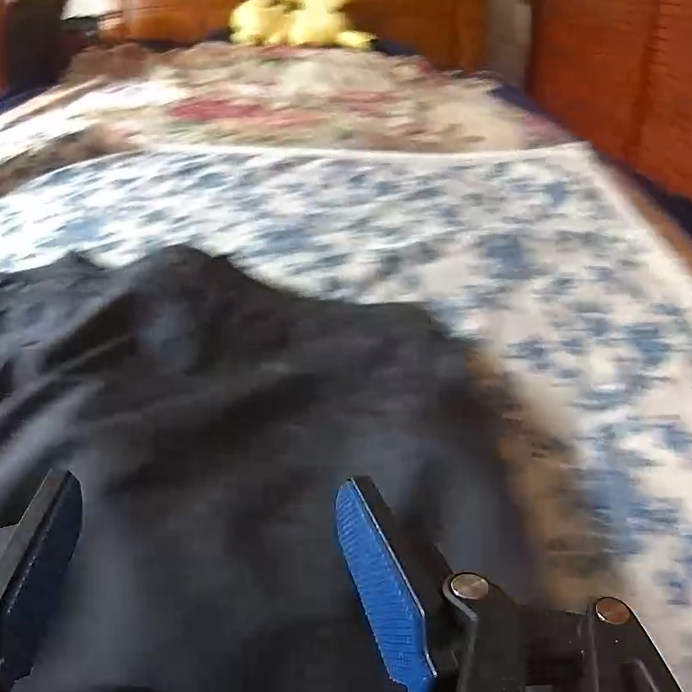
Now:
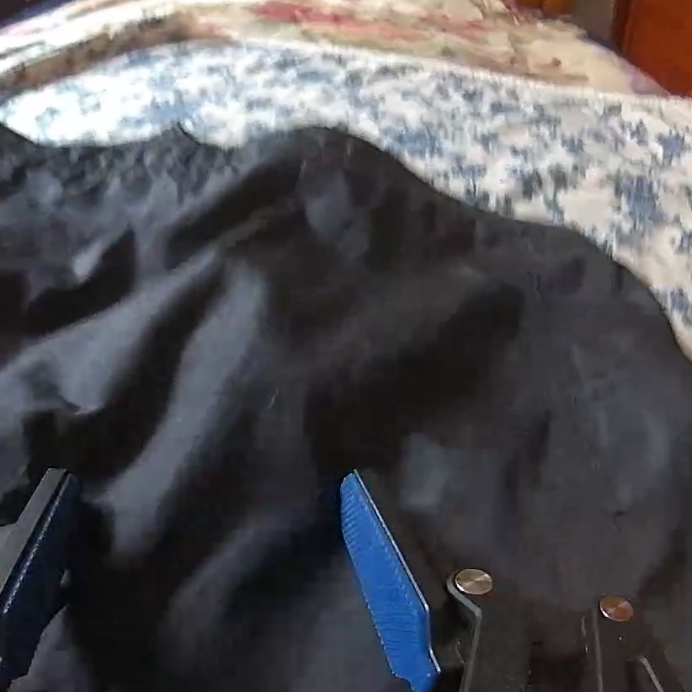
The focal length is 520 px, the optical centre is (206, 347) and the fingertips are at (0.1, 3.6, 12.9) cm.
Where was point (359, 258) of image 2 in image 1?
[189, 365]
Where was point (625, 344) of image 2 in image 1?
[415, 410]
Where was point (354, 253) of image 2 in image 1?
[186, 361]
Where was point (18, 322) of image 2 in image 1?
out of view
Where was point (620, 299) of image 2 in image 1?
[423, 369]
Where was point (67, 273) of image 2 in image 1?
out of view
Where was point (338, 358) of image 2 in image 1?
[163, 454]
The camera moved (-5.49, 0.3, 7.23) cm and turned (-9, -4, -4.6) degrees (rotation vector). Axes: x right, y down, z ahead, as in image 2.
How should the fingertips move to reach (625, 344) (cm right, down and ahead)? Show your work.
In image 1: (415, 410)
Lens distortion: too large to triangulate
Depth by eye ≈ 16.6 cm
Right of the camera ≈ 17.7 cm
Down from the camera ≈ -0.1 cm
From the fingertips = (right, down, depth) - fingertips = (17.7, -0.1, 16.6) - (0.1, 3.6, 12.9) = (17.6, -3.7, 3.7) cm
Between the fingers? no
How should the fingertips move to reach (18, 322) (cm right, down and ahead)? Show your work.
In image 1: out of view, so can't triangulate
Depth by eye ≈ 17.9 cm
Right of the camera ≈ -6.8 cm
Down from the camera ≈ -0.9 cm
From the fingertips = (right, down, depth) - fingertips = (-6.8, -0.9, 17.9) - (0.1, 3.6, 12.9) = (-6.9, -4.5, 5.0) cm
Between the fingers? no
